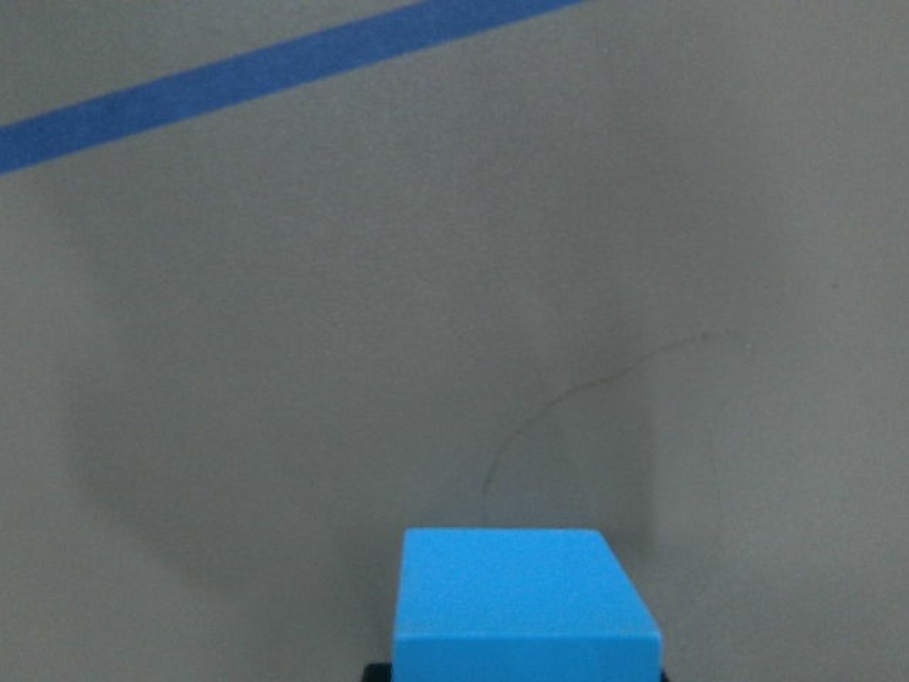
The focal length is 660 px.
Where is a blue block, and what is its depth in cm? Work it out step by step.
Position in the image: (497, 604)
Endpoints: (398, 605), (644, 605)
Apparent size = 644 - 398 = 246 px
Physical size: about 4.7 cm
Depth = focal length * physical size / apparent size = 660 * 4.7 / 246 = 12.6 cm
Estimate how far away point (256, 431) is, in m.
0.165
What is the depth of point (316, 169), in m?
0.157
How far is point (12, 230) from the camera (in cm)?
15.6
